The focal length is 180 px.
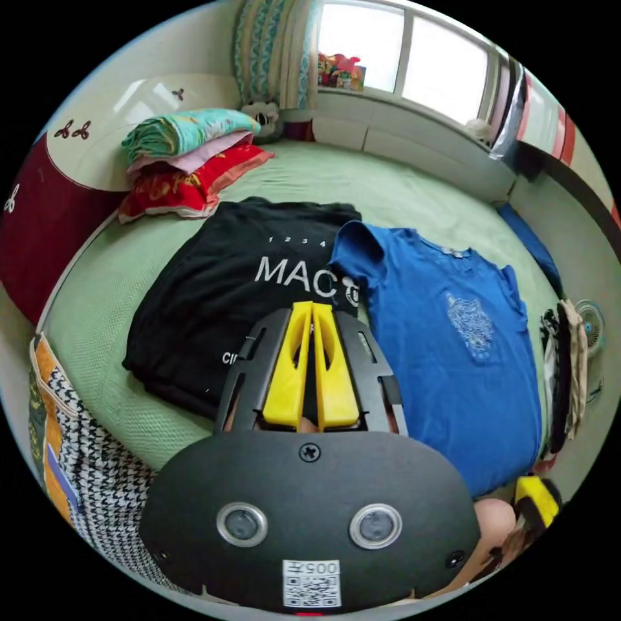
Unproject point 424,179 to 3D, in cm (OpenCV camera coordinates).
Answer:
(71.5, -87.4, 85.2)

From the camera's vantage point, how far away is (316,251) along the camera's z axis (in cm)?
28.6

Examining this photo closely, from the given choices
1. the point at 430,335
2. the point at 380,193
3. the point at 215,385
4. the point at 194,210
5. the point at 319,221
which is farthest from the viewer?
the point at 380,193

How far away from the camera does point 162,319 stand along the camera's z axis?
21.0 centimetres

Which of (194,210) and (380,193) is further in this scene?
(380,193)

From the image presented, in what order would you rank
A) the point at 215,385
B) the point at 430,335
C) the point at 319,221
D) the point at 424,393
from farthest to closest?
1. the point at 319,221
2. the point at 430,335
3. the point at 424,393
4. the point at 215,385

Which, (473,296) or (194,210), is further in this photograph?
(194,210)

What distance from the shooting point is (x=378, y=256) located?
32.0 cm

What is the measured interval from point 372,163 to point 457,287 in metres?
0.976

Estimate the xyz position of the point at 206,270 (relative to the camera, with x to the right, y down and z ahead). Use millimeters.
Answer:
(-169, -70, 251)

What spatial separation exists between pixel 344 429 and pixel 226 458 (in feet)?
0.145

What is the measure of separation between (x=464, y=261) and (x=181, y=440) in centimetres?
73.2

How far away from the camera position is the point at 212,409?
19.3 cm

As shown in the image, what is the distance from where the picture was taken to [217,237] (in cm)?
28.3

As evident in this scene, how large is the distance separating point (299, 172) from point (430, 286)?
68.6 cm

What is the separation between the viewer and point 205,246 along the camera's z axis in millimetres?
268

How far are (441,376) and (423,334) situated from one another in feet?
0.265

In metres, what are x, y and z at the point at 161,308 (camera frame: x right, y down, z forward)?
(-0.223, -0.009, 0.211)

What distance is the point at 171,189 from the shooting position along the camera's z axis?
39.1cm

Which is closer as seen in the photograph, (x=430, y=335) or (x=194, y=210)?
(x=430, y=335)

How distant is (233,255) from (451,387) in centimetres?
43.0

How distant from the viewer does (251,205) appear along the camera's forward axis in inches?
13.01

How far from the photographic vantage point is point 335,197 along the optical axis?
0.507m
